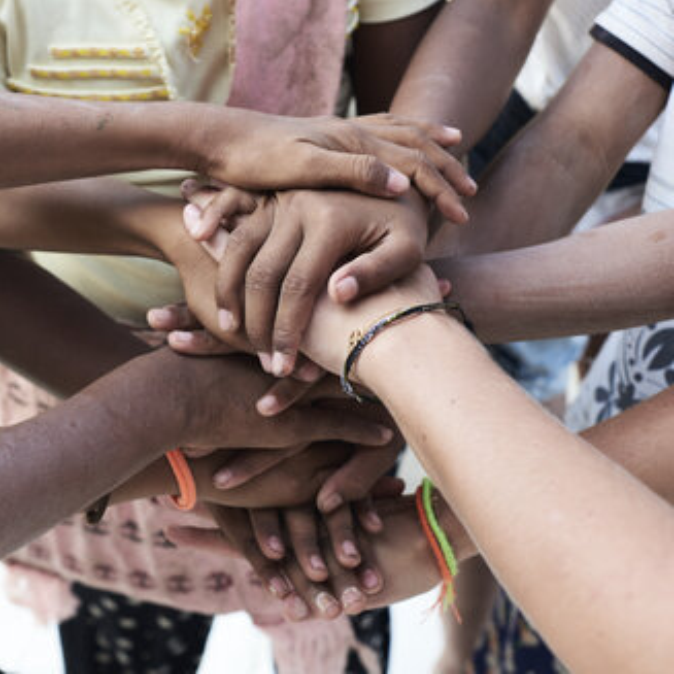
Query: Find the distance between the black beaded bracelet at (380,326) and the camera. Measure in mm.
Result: 741
